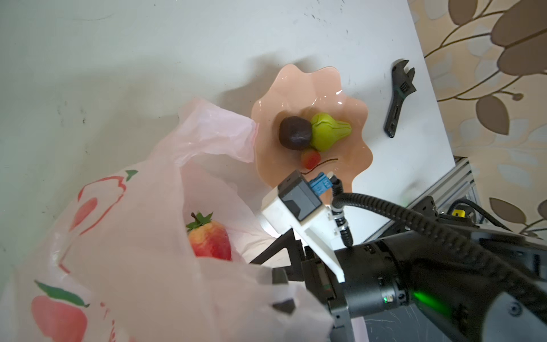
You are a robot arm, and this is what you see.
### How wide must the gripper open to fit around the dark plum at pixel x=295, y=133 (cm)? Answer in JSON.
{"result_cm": 6.4}

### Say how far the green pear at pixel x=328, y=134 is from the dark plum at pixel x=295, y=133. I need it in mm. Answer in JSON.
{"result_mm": 68}

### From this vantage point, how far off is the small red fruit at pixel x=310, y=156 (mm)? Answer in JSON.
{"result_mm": 386}

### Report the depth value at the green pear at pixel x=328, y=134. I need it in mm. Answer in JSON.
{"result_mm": 371}

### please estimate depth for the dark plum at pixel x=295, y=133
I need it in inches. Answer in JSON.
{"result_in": 13.9}

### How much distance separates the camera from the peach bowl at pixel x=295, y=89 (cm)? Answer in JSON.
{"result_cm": 35.4}

